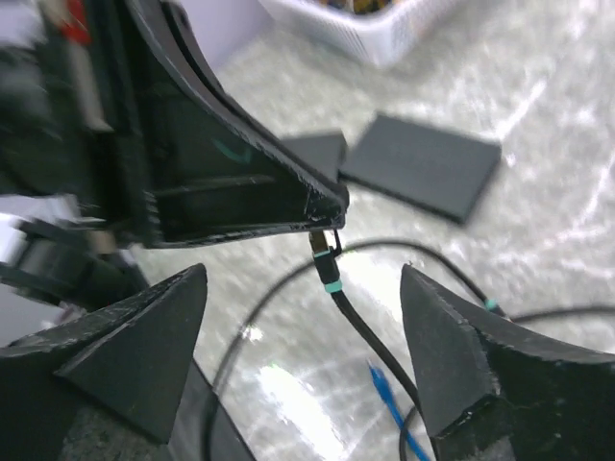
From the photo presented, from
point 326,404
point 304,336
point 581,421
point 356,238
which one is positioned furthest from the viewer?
point 356,238

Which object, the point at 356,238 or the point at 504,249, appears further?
the point at 356,238

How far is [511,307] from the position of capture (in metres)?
0.355

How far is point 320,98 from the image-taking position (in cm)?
56.7

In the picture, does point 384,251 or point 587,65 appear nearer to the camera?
point 384,251

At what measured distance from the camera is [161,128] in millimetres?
153

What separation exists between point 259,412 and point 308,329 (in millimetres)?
95

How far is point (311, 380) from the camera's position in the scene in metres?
0.380

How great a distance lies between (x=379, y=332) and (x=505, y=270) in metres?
0.140

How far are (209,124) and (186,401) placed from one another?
1.153ft

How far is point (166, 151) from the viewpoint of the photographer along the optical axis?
157 mm

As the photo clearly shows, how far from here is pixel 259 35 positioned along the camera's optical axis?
2.272 feet

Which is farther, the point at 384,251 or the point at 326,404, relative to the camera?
the point at 384,251

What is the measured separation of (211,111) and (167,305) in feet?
0.254

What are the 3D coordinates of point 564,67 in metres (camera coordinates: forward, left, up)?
(0.462, -0.308, 0.199)

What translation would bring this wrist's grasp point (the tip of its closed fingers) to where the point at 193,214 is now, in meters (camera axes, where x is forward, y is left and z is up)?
(0.016, 0.048, 0.025)

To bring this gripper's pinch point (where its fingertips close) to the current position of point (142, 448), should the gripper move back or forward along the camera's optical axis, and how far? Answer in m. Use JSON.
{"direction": "back", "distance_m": 0.053}

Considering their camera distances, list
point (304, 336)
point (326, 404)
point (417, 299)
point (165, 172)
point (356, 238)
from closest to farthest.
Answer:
point (417, 299) < point (165, 172) < point (326, 404) < point (304, 336) < point (356, 238)

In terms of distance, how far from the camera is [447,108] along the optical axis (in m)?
0.488

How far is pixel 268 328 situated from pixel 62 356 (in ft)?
1.195

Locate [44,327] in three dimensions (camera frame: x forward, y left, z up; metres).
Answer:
(0.522, 0.376, -0.139)

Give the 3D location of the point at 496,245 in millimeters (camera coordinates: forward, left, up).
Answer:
(387, -187, -17)

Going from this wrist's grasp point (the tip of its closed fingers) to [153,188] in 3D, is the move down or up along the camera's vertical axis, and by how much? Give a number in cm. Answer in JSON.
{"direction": "up", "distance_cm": 3.5}

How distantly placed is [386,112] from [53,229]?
1.393 feet

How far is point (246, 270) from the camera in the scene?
1.524 feet

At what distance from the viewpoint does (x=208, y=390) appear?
0.405m

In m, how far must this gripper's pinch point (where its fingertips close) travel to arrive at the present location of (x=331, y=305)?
0.270
